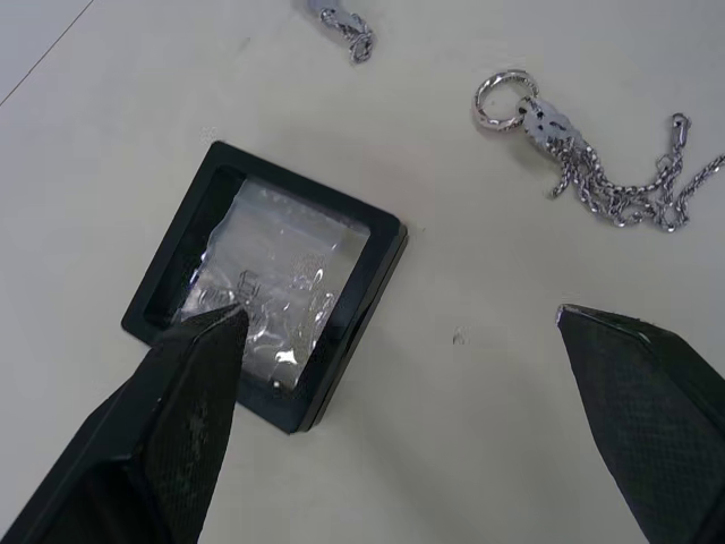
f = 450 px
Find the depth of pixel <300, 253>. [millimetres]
Pixel <300, 253> lies at roughly 150 millimetres from the camera.
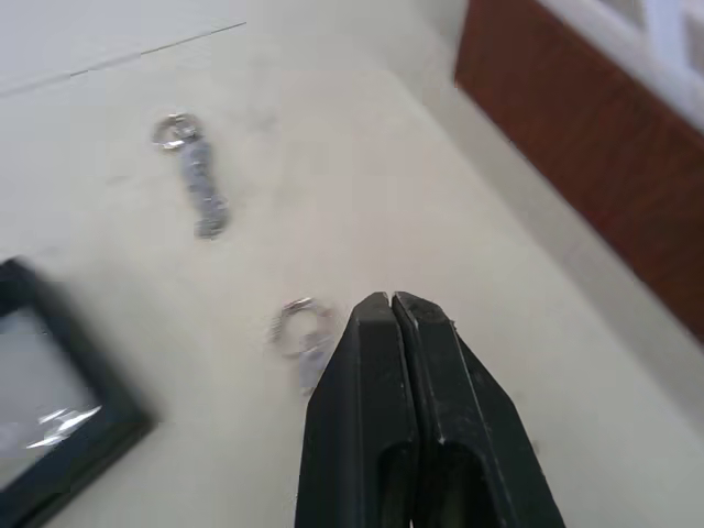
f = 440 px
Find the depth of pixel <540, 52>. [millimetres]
Pixel <540, 52> lies at roughly 155 millimetres from the camera.
